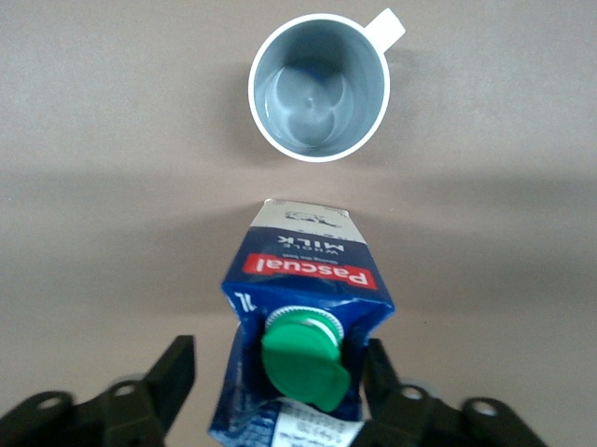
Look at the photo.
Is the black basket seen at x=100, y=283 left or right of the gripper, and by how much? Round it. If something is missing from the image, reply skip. skip
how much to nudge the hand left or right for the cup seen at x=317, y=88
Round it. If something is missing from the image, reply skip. Around 2cm right.
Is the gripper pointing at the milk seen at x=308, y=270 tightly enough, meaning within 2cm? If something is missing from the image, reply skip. No
